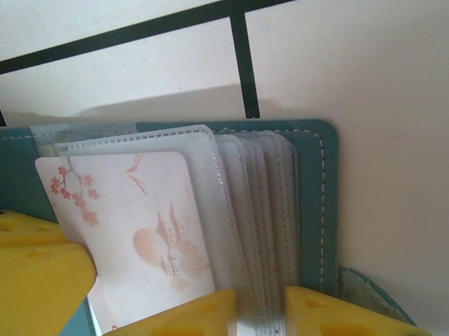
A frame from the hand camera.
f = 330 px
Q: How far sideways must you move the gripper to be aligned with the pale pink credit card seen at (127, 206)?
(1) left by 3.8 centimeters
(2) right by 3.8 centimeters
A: (1)
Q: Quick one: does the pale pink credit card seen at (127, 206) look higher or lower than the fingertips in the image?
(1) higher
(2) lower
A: (1)
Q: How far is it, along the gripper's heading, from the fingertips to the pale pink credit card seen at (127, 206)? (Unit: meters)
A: 0.011 meters.
